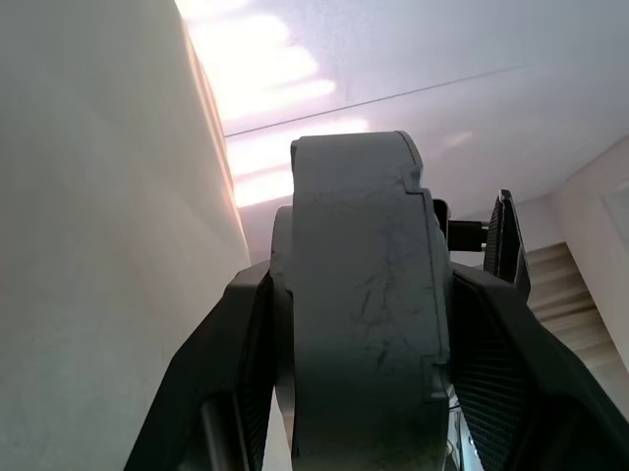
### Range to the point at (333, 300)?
76 mm.

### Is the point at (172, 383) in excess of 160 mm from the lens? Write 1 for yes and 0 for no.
0

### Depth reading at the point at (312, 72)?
785 mm.

